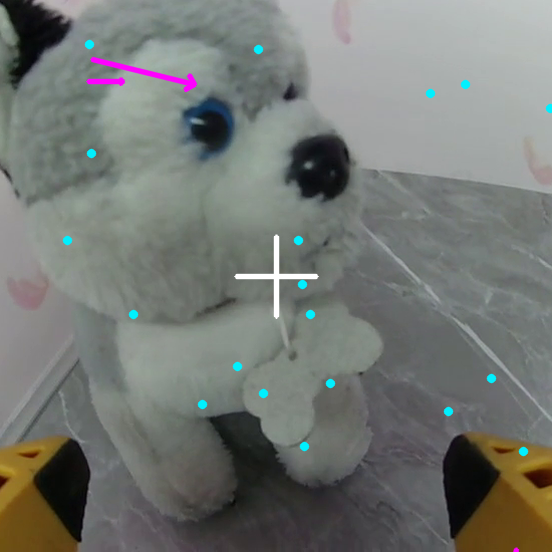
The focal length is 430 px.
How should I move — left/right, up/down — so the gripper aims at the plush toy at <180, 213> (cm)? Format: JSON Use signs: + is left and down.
{"left_cm": 2.3, "down_cm": -4.9}
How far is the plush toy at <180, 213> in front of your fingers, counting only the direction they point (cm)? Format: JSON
{"value_cm": 3.3}
